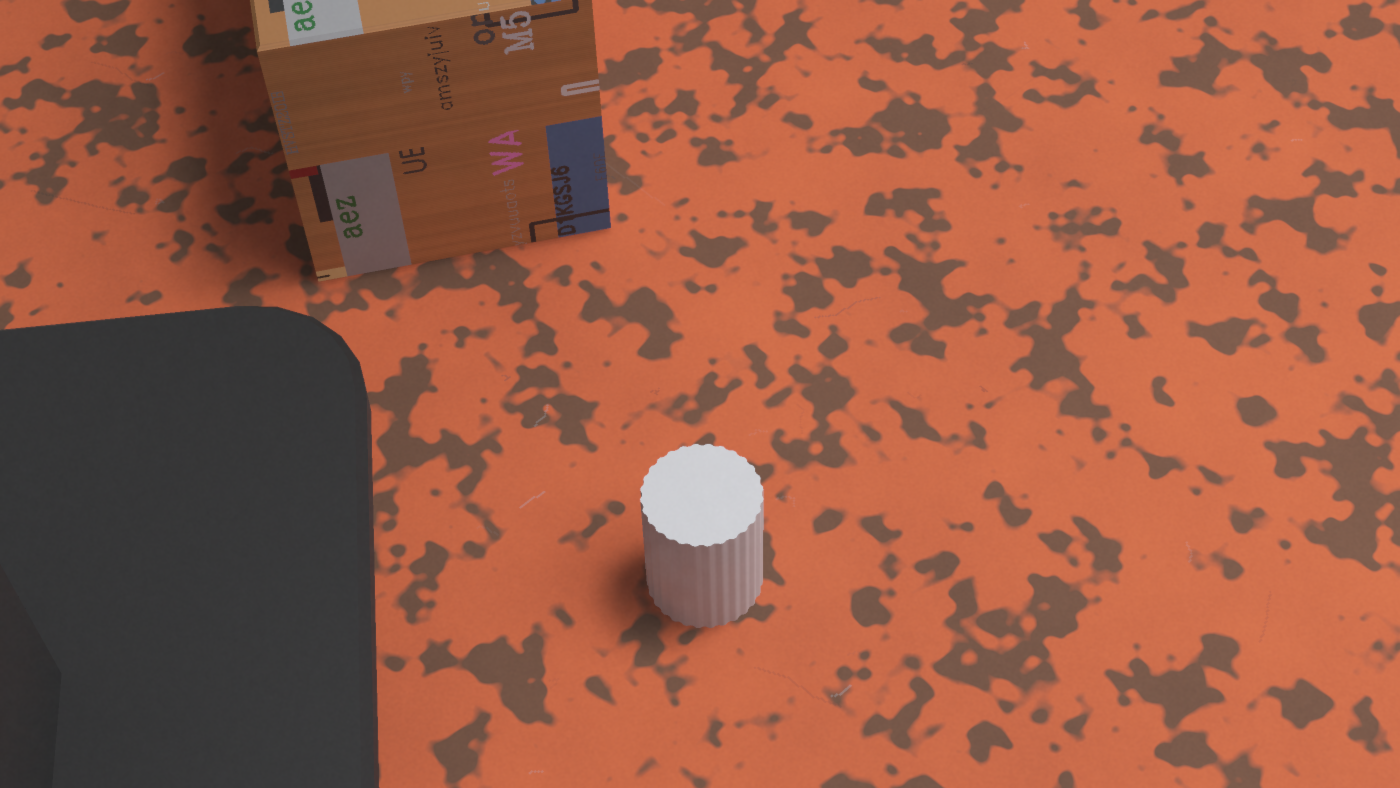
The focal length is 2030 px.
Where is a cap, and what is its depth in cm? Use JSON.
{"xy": [703, 535], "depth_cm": 35.3}
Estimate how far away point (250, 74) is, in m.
0.463
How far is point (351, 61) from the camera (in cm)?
37.9
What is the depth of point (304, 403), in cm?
39.4
